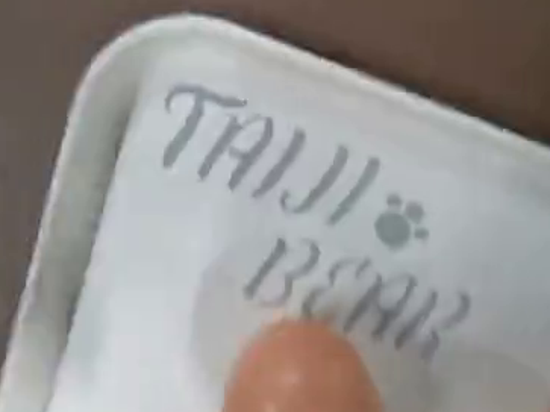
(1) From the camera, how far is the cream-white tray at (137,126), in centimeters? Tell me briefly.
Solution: About 17.7 centimeters.
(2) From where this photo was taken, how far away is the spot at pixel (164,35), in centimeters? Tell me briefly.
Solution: Somewhere near 17.2 centimeters.
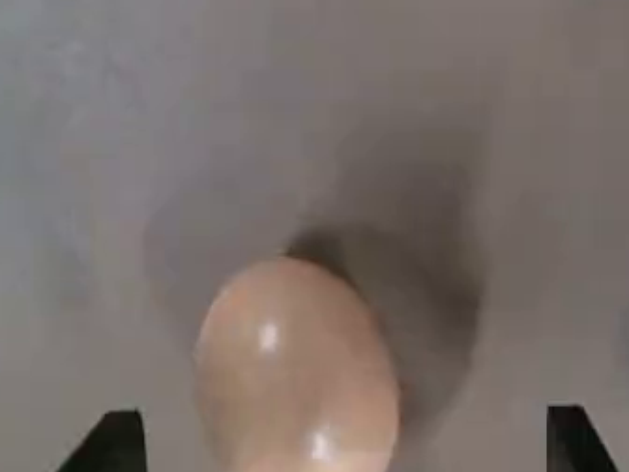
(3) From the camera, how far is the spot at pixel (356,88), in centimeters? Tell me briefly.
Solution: About 16.0 centimeters.
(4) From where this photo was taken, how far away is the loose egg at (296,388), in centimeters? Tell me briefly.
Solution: Somewhere near 15.0 centimeters.
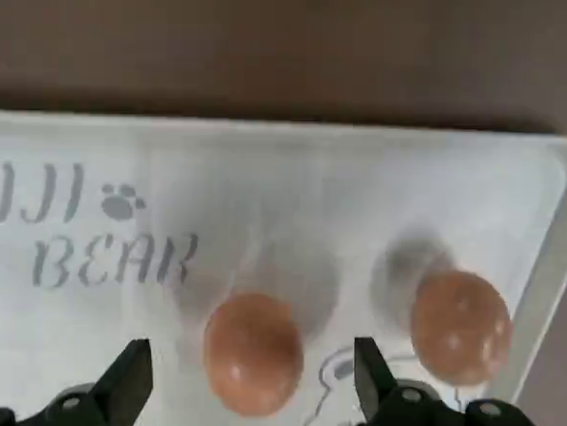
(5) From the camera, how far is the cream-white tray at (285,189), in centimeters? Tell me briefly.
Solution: About 15.6 centimeters.
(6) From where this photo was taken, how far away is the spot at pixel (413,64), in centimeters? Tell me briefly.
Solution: Somewhere near 14.8 centimeters.
